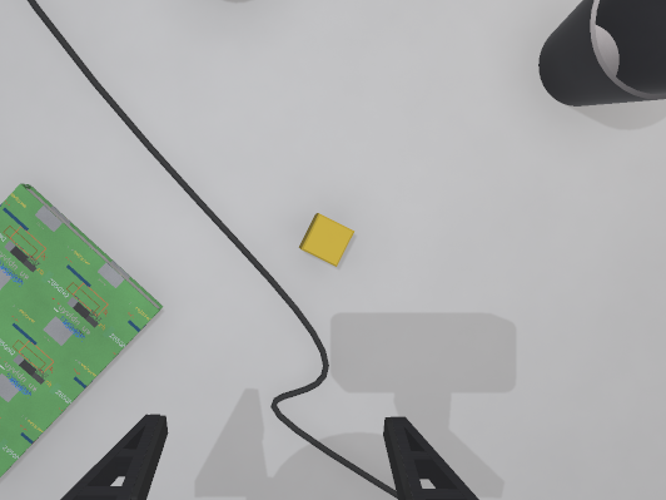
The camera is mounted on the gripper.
The book seen at (x=4, y=338) nearer to the lens than the point at (x=541, y=376)?
yes
Judging from the image, how far is the cup seen at (x=641, y=36) from the block seen at (x=326, y=239)? A rough figure will do.
25 centimetres
depth from camera for the point at (x=306, y=13)
A rough figure will do.
The camera is 35 centimetres from the point at (x=306, y=13).
60 centimetres — is the block seen at (x=326, y=239) closer than that to the camera?
yes
Where along the depth axis is the cup seen at (x=641, y=36), counting from the camera? A rough figure will do.
Roughly 36 centimetres from the viewpoint.
